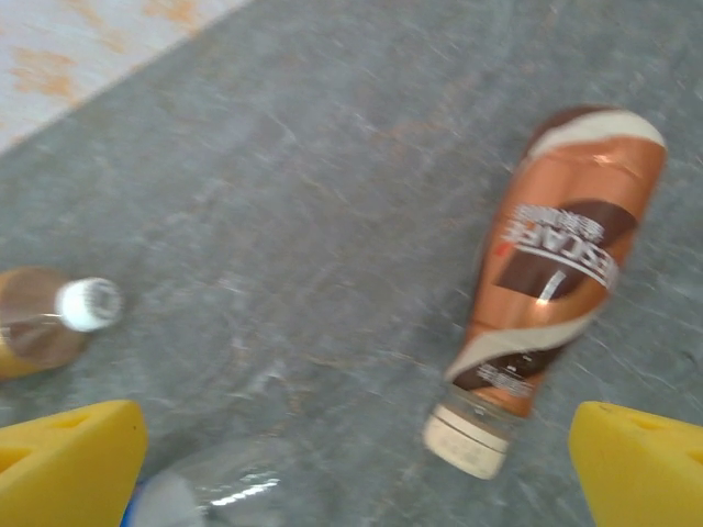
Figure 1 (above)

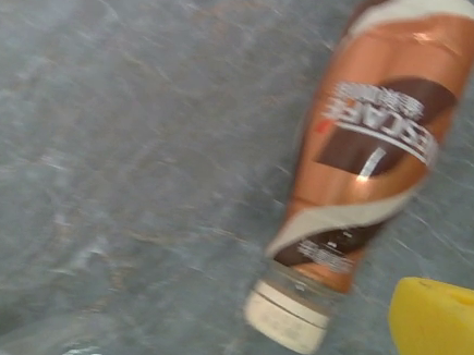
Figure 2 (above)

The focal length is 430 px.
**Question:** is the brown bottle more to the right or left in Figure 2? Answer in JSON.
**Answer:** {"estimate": "right"}

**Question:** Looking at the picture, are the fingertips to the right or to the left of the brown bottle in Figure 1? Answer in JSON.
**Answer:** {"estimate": "left"}

